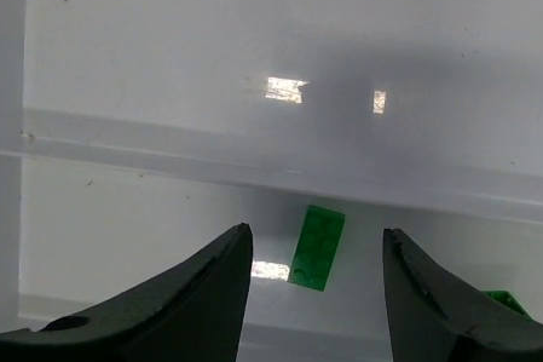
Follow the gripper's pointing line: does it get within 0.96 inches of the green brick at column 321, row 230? no
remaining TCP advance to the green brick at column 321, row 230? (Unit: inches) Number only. 1.0
